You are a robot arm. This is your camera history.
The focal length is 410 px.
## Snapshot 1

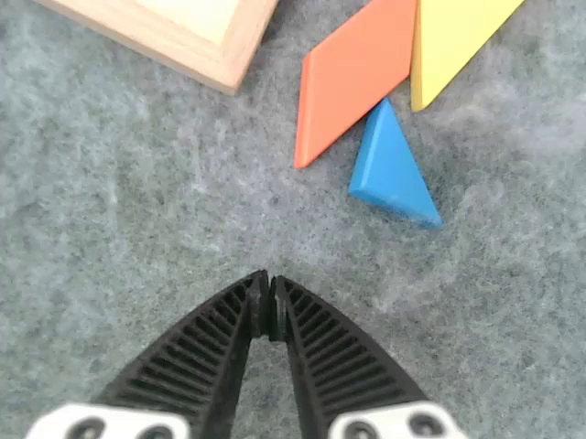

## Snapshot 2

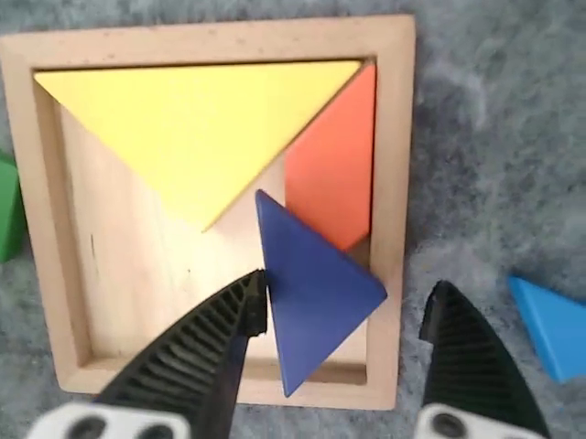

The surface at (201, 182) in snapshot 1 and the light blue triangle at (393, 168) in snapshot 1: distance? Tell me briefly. Around 6.1 cm.
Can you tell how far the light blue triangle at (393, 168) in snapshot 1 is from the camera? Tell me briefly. 13.3 cm or so.
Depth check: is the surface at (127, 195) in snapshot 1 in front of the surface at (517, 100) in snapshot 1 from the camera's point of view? yep
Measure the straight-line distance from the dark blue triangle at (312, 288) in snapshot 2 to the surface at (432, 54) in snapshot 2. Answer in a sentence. It's about 7.5 cm.
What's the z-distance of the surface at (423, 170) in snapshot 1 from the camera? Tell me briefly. Looks like 14.5 cm.
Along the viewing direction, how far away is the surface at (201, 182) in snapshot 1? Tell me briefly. Depth: 12.6 cm.
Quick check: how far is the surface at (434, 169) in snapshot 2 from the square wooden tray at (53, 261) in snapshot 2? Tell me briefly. About 12.8 cm, straight-line.
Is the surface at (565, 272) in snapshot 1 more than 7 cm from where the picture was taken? yep
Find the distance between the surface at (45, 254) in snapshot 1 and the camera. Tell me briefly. Depth: 11.5 cm.
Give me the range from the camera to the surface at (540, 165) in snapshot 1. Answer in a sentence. That's 15.6 cm.
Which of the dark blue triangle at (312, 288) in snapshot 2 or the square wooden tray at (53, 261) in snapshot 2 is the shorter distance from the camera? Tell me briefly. Going with the dark blue triangle.
